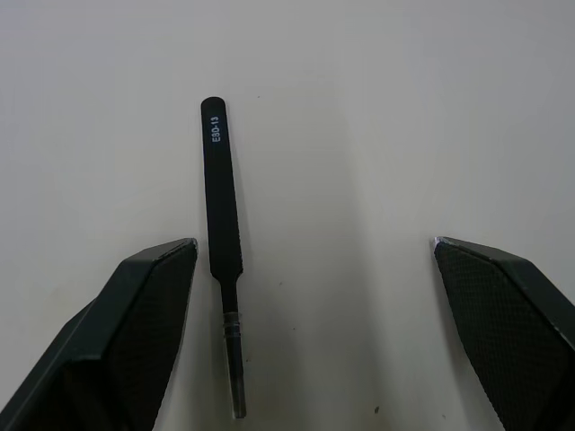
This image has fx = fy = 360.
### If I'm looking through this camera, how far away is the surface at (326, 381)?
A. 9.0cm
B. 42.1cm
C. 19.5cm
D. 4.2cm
A

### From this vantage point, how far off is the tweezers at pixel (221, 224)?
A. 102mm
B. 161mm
A

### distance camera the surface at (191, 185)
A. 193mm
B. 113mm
B

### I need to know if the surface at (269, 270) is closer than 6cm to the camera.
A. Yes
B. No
B

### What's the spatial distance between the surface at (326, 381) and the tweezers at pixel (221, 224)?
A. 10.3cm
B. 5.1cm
B

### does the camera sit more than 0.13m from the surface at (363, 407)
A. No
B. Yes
A

